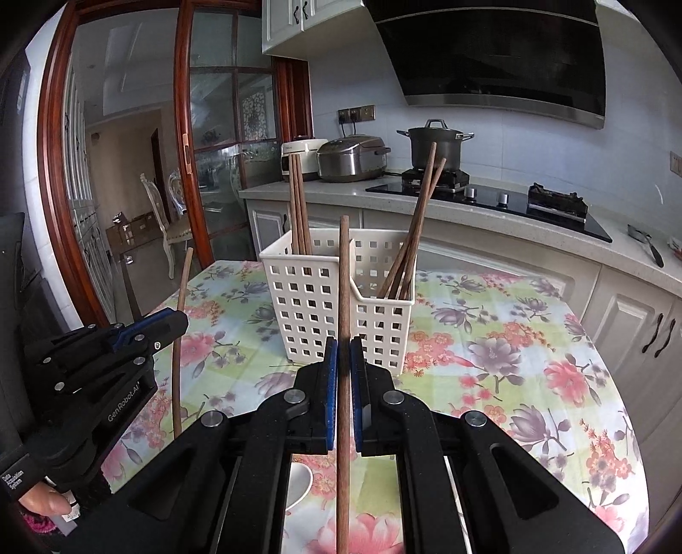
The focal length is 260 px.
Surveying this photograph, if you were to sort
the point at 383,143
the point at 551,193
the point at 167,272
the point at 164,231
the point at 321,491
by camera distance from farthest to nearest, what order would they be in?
1. the point at 167,272
2. the point at 164,231
3. the point at 383,143
4. the point at 551,193
5. the point at 321,491

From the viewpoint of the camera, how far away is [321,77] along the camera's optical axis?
4.189 feet

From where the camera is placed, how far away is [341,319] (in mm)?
141

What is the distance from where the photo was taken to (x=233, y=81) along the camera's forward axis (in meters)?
1.11

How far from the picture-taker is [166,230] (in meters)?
2.19

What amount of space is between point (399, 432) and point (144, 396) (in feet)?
0.39

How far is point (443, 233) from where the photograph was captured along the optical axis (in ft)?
2.22

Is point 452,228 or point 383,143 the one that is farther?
point 383,143

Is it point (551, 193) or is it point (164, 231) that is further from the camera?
point (164, 231)

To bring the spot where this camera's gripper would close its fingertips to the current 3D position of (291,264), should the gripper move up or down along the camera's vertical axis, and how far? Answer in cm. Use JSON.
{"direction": "up", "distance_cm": 5.3}

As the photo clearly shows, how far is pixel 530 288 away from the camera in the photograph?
42.7 cm

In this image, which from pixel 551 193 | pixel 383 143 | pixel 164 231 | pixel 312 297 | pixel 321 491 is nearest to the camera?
pixel 321 491

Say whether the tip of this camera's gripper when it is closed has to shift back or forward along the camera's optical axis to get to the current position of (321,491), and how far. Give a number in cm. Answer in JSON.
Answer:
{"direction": "forward", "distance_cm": 4.2}

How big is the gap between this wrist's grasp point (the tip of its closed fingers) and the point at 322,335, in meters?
0.15

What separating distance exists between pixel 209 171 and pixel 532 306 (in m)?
1.52

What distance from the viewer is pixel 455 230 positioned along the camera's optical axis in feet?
2.12

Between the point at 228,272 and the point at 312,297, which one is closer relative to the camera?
the point at 312,297

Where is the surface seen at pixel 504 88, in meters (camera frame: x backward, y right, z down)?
(-0.656, 0.621, -0.739)

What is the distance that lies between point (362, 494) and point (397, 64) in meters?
1.30

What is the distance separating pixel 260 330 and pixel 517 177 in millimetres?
1147

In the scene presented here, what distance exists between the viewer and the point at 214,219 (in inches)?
53.38

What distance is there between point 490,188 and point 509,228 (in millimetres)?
466

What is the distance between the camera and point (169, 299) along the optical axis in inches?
18.67

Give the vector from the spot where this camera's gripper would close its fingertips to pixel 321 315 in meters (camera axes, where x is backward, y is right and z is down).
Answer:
(-0.134, -0.022, -0.002)

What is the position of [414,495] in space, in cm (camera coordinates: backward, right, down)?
(-4.0, 1.5, 4.5)

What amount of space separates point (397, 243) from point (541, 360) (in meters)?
0.26

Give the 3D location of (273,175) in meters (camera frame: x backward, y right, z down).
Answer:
(-1.592, -0.459, -0.696)
